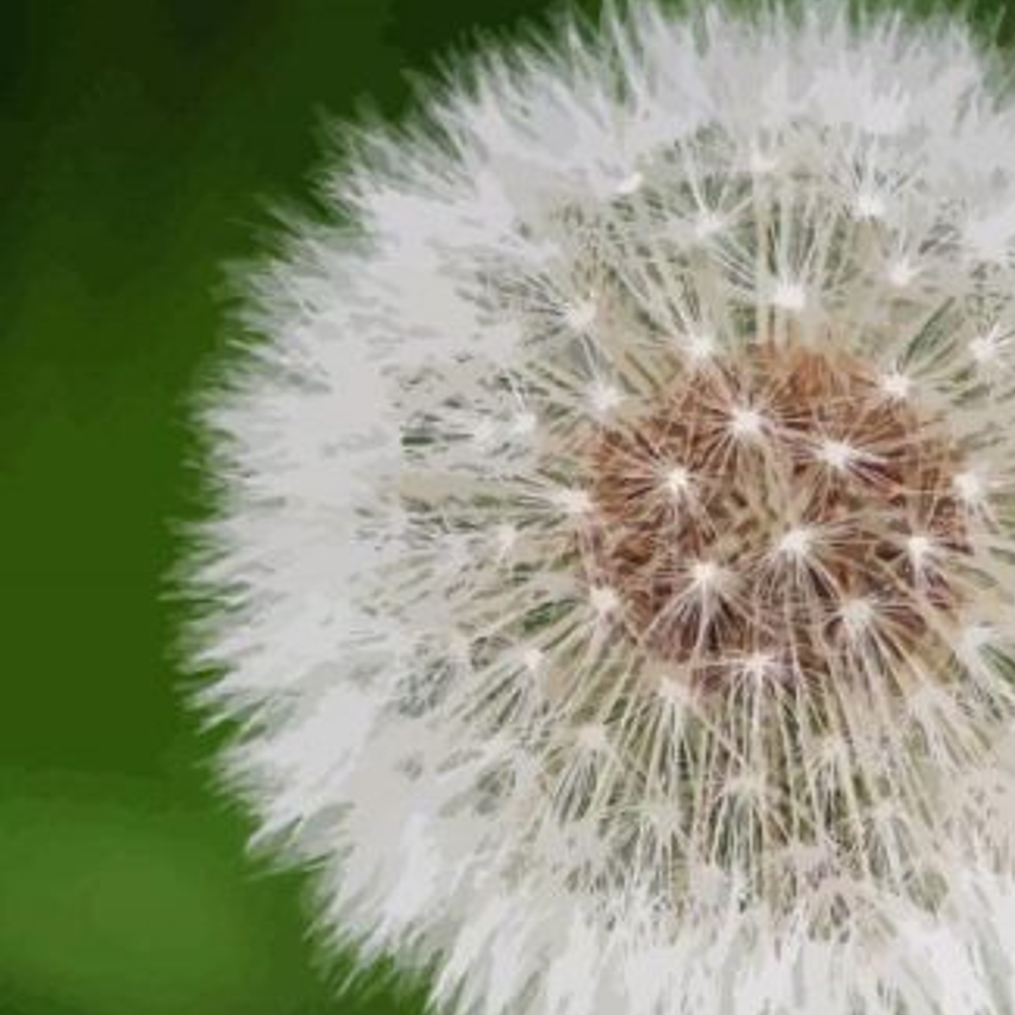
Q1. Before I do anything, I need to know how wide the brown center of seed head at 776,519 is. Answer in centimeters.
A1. 1.4 cm

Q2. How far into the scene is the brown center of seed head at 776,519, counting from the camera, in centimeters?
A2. 15.0 cm

